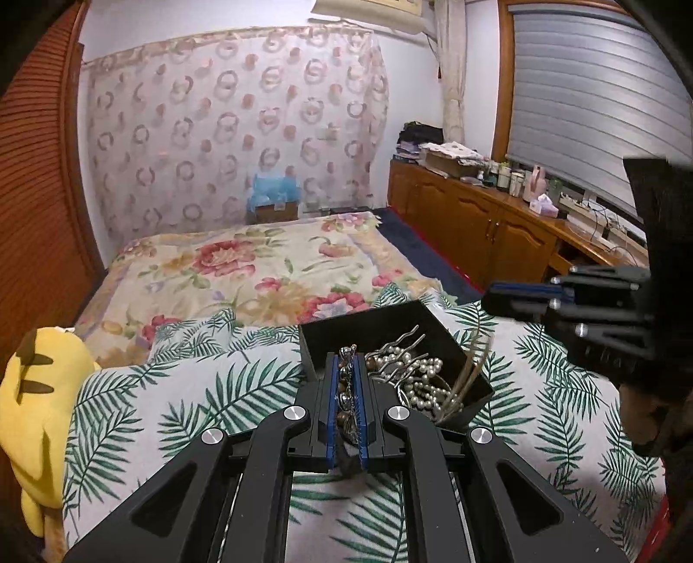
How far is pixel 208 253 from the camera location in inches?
39.66

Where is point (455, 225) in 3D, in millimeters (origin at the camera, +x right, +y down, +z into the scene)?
(689, -440, 1551)

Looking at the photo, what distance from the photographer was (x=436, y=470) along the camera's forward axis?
0.055 m

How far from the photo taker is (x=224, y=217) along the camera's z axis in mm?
1776

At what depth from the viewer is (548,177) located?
1.204 m

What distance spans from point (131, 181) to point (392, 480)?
84.65 inches

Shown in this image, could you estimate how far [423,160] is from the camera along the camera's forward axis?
170.2 centimetres

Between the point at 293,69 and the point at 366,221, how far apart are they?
50.92 inches

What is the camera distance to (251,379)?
241mm

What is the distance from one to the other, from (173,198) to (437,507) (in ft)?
6.827

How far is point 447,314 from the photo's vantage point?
333mm

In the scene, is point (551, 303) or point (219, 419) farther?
point (219, 419)

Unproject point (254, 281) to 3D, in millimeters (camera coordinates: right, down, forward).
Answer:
(-312, -46, 864)

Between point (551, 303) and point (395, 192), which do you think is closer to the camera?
point (551, 303)

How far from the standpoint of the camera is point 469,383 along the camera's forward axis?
189 millimetres

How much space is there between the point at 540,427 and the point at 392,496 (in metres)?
0.171

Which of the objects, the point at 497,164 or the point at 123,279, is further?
the point at 497,164
